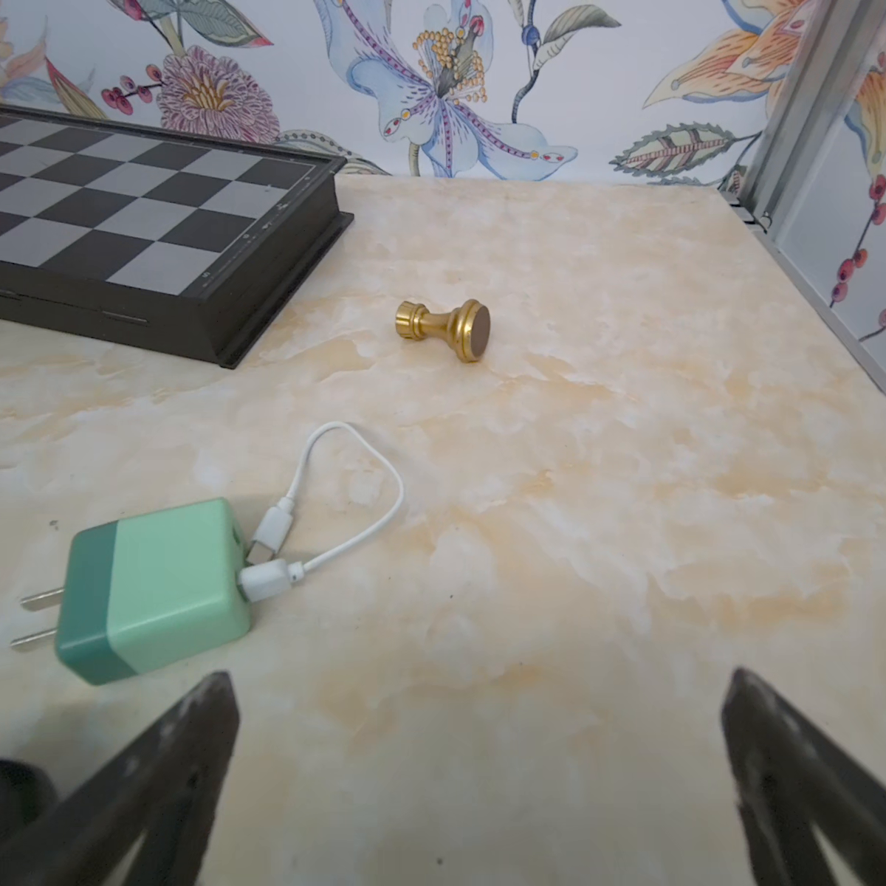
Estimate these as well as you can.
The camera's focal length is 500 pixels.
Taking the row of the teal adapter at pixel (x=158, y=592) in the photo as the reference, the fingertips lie below it.
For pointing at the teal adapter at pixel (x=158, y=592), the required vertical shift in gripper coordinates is down.
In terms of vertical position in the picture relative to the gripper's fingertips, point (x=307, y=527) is further up.
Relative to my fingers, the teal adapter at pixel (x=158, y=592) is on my left.
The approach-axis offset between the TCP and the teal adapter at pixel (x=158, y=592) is 0.049 m.
